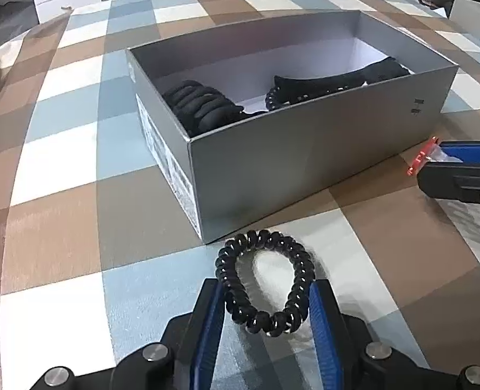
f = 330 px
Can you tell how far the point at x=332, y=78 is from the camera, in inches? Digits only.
8.5
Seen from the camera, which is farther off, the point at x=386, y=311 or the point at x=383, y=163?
point at x=383, y=163
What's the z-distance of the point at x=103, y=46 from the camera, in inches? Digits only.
12.5
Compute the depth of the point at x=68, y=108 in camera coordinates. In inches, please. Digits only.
9.5
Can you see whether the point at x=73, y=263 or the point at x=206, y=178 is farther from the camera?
point at x=73, y=263
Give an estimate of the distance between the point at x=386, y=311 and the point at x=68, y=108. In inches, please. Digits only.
10.4
